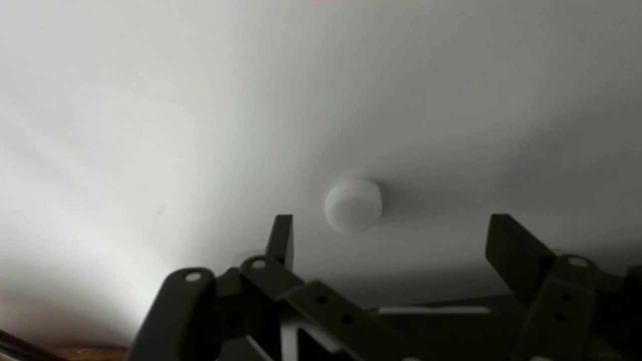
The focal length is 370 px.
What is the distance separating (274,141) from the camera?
154 millimetres

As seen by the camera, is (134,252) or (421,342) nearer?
(421,342)

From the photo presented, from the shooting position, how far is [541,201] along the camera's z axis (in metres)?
0.180

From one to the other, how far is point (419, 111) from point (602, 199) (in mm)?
110

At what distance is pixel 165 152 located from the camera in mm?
155

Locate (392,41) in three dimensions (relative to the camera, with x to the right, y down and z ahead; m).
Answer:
(0.025, -0.051, 0.133)

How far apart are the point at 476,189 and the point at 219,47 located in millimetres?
128

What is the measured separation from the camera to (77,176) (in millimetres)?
160

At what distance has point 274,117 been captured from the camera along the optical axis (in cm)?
14.8

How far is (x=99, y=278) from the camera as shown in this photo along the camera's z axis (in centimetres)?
19.7

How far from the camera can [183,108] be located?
144 mm

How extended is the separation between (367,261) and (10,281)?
0.190 m

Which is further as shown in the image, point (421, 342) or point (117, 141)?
point (117, 141)

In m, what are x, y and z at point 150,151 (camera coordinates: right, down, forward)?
(-0.072, -0.013, 0.154)

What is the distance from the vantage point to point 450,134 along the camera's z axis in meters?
0.156

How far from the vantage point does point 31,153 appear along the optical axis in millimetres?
152

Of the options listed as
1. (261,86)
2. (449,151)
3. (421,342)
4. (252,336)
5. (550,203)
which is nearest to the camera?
(421,342)

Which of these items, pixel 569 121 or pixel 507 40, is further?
pixel 569 121

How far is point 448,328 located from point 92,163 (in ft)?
0.495

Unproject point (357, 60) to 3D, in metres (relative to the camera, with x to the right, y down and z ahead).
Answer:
(0.013, -0.046, 0.136)

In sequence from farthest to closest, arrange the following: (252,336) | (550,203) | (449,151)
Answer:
(550,203), (449,151), (252,336)

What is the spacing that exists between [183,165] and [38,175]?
62 millimetres

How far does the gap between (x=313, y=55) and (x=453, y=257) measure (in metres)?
0.133
